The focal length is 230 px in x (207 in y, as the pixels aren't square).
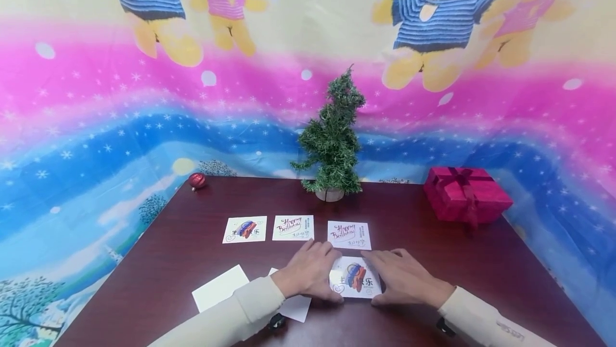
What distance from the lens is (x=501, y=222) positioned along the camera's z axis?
63.5 cm

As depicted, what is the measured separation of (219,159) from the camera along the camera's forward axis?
758mm

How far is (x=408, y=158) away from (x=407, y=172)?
2.24 inches

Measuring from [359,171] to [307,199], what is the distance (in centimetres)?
21.1

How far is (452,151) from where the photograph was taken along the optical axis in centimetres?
68.8

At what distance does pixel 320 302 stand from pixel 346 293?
0.06 m

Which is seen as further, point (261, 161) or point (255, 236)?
point (261, 161)

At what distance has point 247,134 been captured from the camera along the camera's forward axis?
68.3 centimetres

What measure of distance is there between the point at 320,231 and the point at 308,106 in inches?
14.96

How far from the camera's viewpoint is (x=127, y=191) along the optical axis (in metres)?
0.56

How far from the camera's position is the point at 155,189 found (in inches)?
26.07

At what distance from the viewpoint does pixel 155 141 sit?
2.154 ft

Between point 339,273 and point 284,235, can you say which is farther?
point 284,235

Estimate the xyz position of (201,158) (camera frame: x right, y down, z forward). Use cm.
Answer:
(-35.2, -5.5, 77.1)

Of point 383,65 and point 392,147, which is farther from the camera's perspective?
point 392,147

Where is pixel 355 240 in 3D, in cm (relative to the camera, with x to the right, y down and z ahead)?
(13.4, 19.4, 59.0)

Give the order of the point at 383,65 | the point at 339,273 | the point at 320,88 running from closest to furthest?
the point at 339,273
the point at 383,65
the point at 320,88

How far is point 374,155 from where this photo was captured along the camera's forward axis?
0.73m

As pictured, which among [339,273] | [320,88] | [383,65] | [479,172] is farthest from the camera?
[479,172]

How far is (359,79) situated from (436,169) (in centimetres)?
37.7

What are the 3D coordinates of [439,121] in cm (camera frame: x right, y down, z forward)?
(37.8, -16.1, 63.2)

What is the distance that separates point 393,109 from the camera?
0.58m

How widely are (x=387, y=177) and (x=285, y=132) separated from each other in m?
0.38
